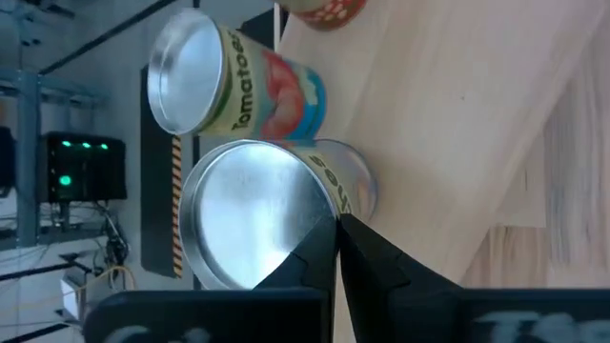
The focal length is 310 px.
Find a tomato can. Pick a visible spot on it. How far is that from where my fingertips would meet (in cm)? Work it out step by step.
Where the fingertips would meet: at (336, 228), depth ≈ 11.0 cm
Tomato can: at (230, 90), depth ≈ 16.3 cm
Ahead = object depth − fingertip depth = 16.3 − 11.0 = 5.3 cm
Right of the fingertips ≈ -5.1 cm
Down from the fingertips ≈ -6.3 cm
Straight-line distance = √(ahead² + right² + down²) = √(5.3² + (-5.1)² + (-6.3)²) = 9.7 cm
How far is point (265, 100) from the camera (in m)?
0.18
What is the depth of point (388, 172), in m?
0.21
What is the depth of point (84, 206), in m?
2.69
